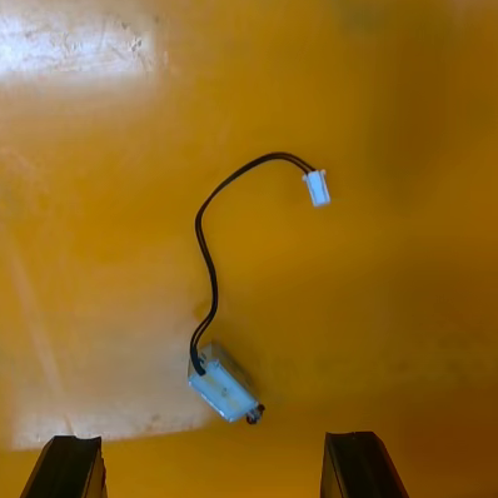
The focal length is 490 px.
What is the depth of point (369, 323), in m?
0.15
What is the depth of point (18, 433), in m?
0.15
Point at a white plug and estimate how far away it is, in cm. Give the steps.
Position in the image: (315, 183)
Edges: (313, 170), (320, 206)
Apparent size = sqrt((320 - 313)^2 + (206 - 170)^2) = 37 px
Real size: about 1.0 cm
Distance from the camera = focal length * real size / apparent size = 490 * 1.0 / 37 = 13.2 cm
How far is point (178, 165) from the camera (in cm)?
12.8
